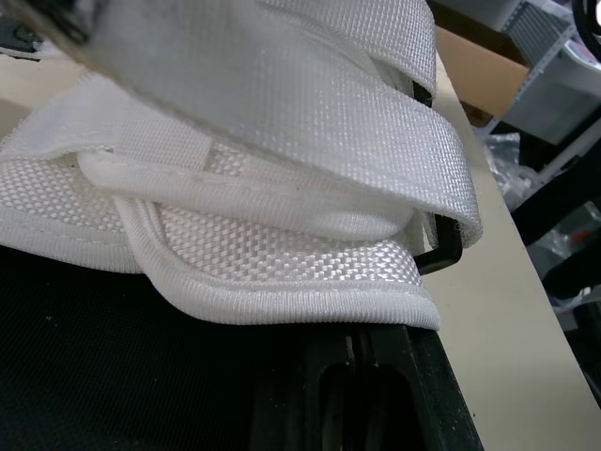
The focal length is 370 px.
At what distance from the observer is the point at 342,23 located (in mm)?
76

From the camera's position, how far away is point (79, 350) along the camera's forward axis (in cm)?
7.3

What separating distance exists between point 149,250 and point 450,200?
0.053 metres

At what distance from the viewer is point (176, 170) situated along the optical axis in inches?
2.60

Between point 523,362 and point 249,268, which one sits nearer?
point 249,268

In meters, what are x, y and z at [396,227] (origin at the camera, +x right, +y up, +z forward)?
(0.016, 0.000, 0.063)

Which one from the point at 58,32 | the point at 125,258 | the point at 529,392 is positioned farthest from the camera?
the point at 529,392

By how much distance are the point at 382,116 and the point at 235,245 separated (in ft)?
0.113

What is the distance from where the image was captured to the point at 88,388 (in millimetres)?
70

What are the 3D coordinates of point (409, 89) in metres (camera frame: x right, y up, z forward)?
(0.025, 0.032, 0.085)

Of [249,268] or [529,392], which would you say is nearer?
[249,268]

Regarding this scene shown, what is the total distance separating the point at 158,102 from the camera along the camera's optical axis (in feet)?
0.199

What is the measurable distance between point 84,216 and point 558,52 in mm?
1126

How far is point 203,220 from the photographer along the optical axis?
6.4 centimetres

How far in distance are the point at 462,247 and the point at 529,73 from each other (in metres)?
1.088

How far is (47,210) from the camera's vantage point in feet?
0.240

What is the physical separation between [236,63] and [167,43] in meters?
0.013

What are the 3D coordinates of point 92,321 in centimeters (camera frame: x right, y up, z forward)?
(-4.3, -2.0, 7.6)

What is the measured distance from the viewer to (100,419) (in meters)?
0.068

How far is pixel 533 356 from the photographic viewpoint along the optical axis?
5.68 inches

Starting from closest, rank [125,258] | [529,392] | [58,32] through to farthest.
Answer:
[58,32], [125,258], [529,392]

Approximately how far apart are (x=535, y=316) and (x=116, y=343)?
0.165m
